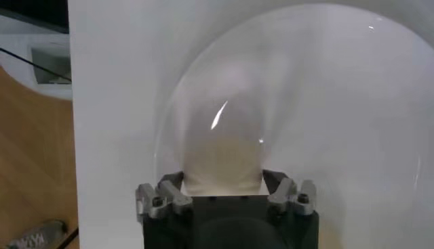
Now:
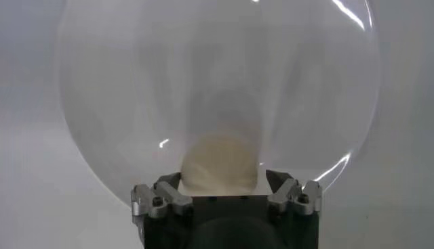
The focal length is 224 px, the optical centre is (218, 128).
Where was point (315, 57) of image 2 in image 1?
[396, 139]
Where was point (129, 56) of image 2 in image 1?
[215, 145]
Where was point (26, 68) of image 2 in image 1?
[124, 156]
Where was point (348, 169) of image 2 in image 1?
out of view
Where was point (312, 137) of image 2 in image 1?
[394, 217]
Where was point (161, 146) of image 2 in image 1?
hidden
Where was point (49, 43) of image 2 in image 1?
[144, 134]
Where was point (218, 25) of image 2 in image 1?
[298, 113]
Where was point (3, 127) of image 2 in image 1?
[103, 208]
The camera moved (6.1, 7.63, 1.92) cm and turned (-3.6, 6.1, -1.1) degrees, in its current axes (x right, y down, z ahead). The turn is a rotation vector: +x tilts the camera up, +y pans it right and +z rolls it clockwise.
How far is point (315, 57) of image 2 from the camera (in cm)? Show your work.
Match in image 1: (396, 139)
Lens distortion: small
Without the rotation = (396, 139) rotated by (3.6, -6.1, 1.1) degrees = (360, 128)
Parallax in y = 128 - 57 = 71 px
Pixels from centre = 128 - 128 = 0 px
Depth = (focal length × move down - pixels from centre × move ahead) / parallax = (224 × 7.63 - 0 × 1.92) / 71 = (1709.12 - 0) / 71 = 1709.12 / 71 = 24.1 cm
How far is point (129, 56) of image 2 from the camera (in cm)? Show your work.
Match in image 1: (215, 145)
Lens distortion: small
Without the rotation = (215, 145) rotated by (3.6, -6.1, 1.1) degrees = (191, 131)
Parallax in y = 131 - 56 = 75 px
Pixels from centre = 131 - 128 = 3 px
Depth = (focal length × move down - pixels from centre × move ahead) / parallax = (224 × 7.63 - 3 × 1.92) / 75 = (1709.12 - 5.76) / 75 = 1703.36 / 75 = 22.7 cm
